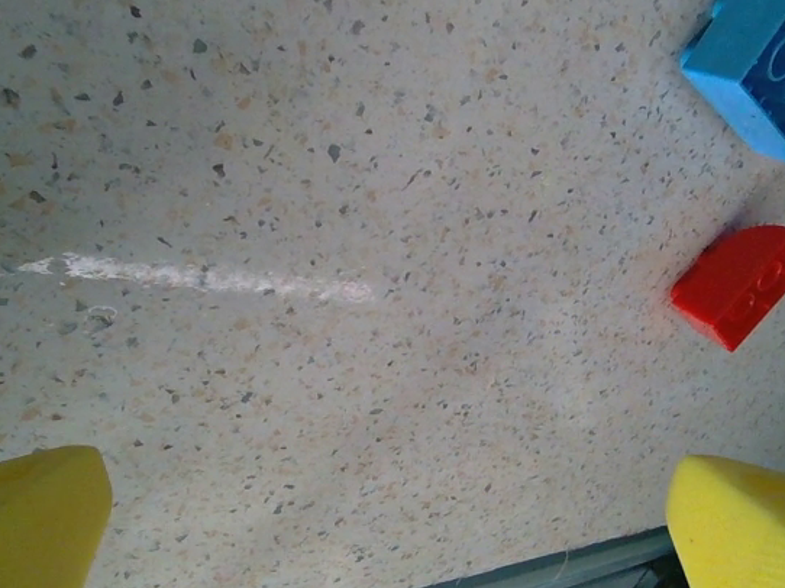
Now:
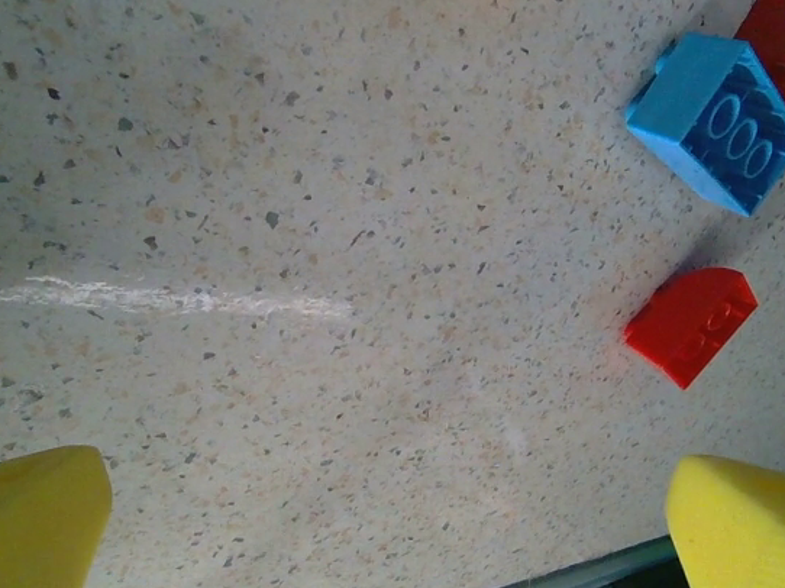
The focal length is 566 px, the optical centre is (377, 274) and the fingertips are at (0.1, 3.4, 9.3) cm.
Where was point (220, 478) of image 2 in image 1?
[274, 421]
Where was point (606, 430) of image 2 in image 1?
[648, 397]
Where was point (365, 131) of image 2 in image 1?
[426, 64]
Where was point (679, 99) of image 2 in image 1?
[739, 38]
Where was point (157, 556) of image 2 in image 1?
[212, 497]
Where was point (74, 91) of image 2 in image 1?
[152, 9]
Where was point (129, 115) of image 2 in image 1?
[204, 37]
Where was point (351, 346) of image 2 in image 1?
[404, 290]
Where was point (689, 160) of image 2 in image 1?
[748, 103]
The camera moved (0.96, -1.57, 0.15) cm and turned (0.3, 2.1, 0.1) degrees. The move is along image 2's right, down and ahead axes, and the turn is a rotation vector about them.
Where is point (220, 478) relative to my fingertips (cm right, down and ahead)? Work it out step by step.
Match in image 1: (274, 421)
Lens distortion: small
Corrected for the turn = (274, 421) rotated by (-0.3, -2.1, -0.1) degrees = (253, 425)
Disparity in y = 425 - 478 = -53 px
Pixels from centre = 425 - 274 = 151 px
Depth = (focal length × move down - pixels from centre × move ahead) / disparity = (566 × (-1.57) - 151 × 0.15) / (-53) = (-888.62 - 22.65) / (-53) = -911.27 / (-53) = 17.2 cm
Right of the camera = (x - centre x) × depth / focal length = (220 - 377) × 17.2 / 566 = -4.8 cm
Down from the camera = (y - centre y) × depth / focal length = (478 - 274) × 17.2 / 566 = 6.2 cm
From the fingertips = (right, down, depth) - fingertips = (-4.8, 6.2, 17.2) - (0.1, 3.4, 9.3) = (-4.9, 2.8, 7.9) cm
Would closing now pinch that exact spot? no
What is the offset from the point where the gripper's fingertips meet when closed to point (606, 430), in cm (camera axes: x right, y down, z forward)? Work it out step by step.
Match in image 1: (648, 397)
Lens distortion: small
Corrected for the turn = (648, 397) rotated by (-0.3, -2.1, -0.1) degrees = (623, 398)
Disparity in y = 398 - 430 = -32 px
Pixels from centre = 398 - 274 = 124 px
Depth = (focal length × move down - pixels from centre × move ahead) / disparity = (566 × (-1.57) - 124 × 0.15) / (-32) = (-888.62 - 18.6) / (-32) = -907.22 / (-32) = 28.4 cm
Right of the camera = (x - centre x) × depth / focal length = (606 - 377) × 28.4 / 566 = 11.5 cm
Down from the camera = (y - centre y) × depth / focal length = (430 - 274) × 28.4 / 566 = 7.8 cm
From the fingertips = (right, down, depth) - fingertips = (11.5, 7.8, 28.4) - (0.1, 3.4, 9.3) = (11.4, 4.4, 19.1) cm
Would closing now pinch that exact spot? no
